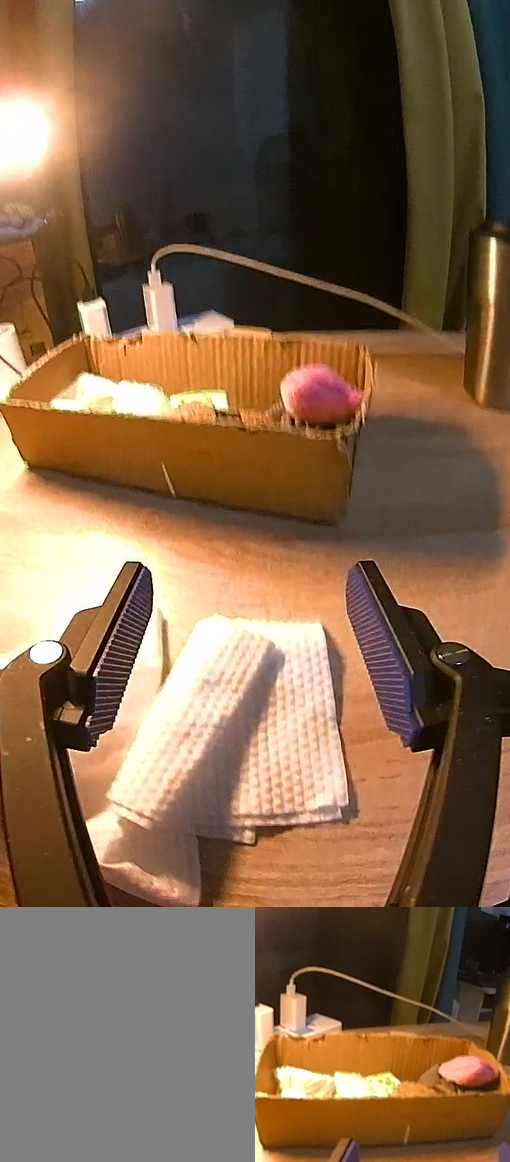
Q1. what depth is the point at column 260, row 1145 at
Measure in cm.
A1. approximately 24.3 cm

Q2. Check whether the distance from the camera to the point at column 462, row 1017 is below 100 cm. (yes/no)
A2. no

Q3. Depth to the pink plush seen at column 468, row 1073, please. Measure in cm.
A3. approximately 28.4 cm

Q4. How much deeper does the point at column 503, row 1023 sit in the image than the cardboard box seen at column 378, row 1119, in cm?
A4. approximately 20.2 cm

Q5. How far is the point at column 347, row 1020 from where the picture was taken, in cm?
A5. approximately 99.9 cm

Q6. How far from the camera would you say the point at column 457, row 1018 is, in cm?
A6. approximately 129.3 cm

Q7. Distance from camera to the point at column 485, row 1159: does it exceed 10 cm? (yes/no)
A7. yes

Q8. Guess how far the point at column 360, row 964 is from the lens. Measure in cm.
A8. approximately 94.2 cm

